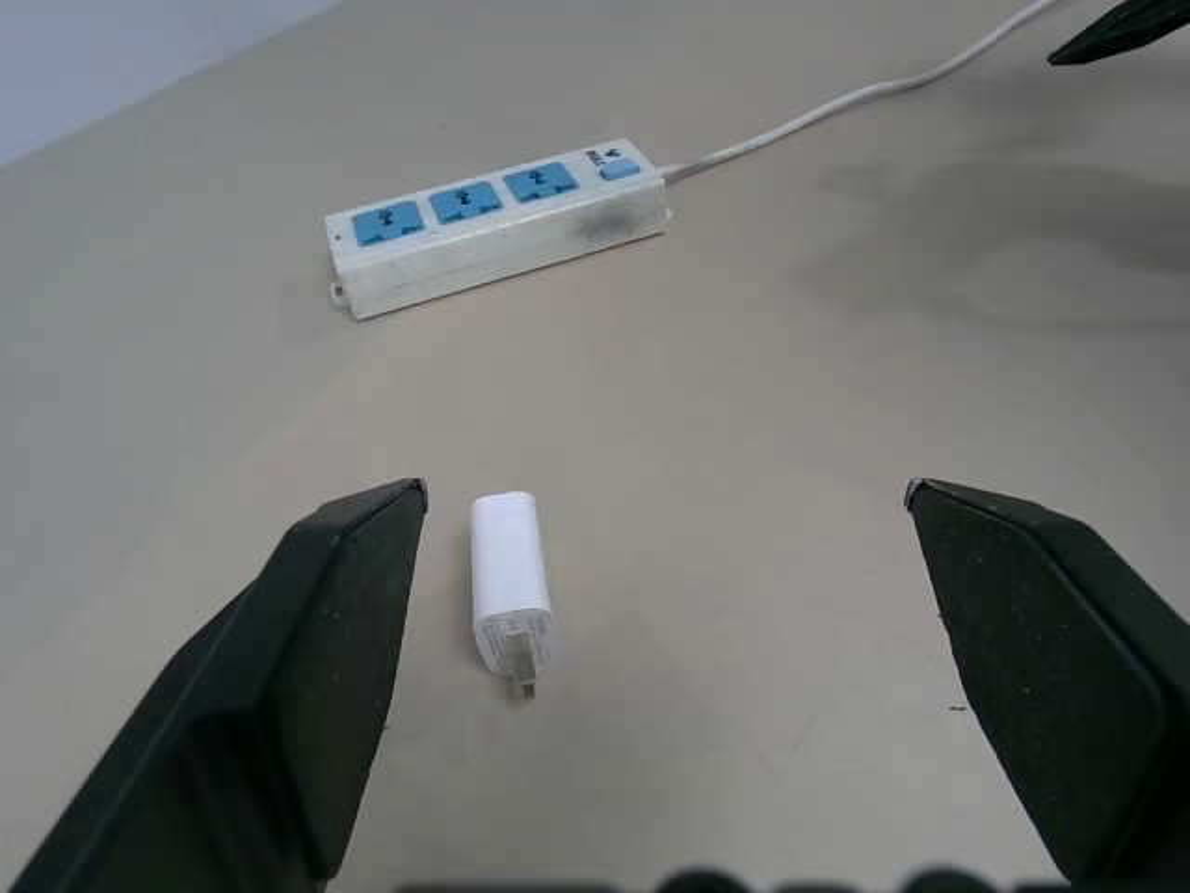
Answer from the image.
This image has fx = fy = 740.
**How wide is the power strip at 443,240 where the fingers would close on it (inches)? Answer in JSON.**
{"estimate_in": 2.2}

**Jaw opening for the white charger at 510,590 (inches)? Answer in JSON.**
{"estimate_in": 0.9}

**Regardless of distance from the camera, is the white charger at 510,590 or the power strip at 443,240 bigger? Answer in JSON.**
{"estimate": "power strip"}

**What's the as-the-crow-flies distance from the power strip at 443,240 to the white charger at 510,590 (inches)? Answer in JSON.**
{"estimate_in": 8.0}

